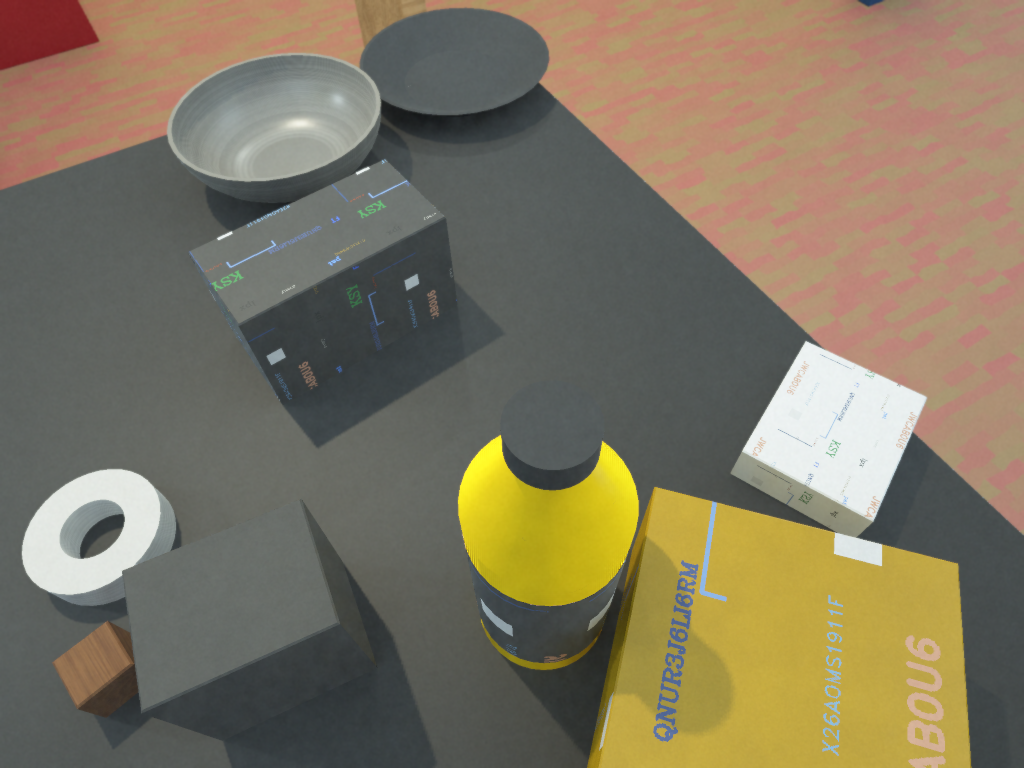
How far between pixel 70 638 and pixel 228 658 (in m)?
0.141

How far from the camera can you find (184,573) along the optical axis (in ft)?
0.896

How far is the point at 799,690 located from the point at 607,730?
2.80 inches

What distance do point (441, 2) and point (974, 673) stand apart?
242.0 centimetres

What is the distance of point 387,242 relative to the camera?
0.378 metres

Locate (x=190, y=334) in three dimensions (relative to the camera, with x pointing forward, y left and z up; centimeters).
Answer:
(44.3, 20.8, 3.2)

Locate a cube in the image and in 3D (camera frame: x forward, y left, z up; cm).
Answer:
(100,670), at (30.3, 18.2, -12.7)

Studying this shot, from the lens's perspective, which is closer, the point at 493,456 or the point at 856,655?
the point at 493,456

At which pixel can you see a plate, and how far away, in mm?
[455, 61], 605 mm

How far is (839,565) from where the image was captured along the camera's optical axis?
27.1 centimetres

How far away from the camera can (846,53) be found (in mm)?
2037

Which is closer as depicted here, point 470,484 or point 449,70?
point 470,484

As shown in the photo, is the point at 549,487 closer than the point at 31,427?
Yes

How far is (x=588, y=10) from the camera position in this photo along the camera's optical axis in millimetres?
2203

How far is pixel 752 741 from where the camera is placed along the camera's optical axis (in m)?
0.237

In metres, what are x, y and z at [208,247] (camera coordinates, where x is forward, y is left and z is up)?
(0.379, 0.168, 0.076)

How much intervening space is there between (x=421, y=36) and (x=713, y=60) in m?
1.702

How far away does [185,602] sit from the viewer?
10.49 inches

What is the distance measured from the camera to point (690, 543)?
0.277 metres
